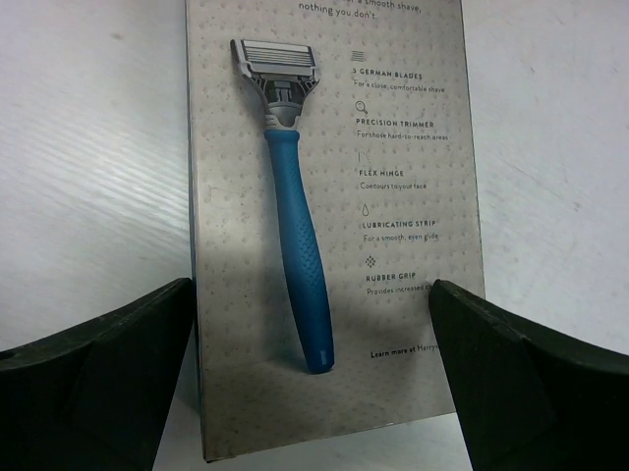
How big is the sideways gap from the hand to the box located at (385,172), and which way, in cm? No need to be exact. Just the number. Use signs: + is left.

-3

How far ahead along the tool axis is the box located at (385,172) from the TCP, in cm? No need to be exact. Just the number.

3

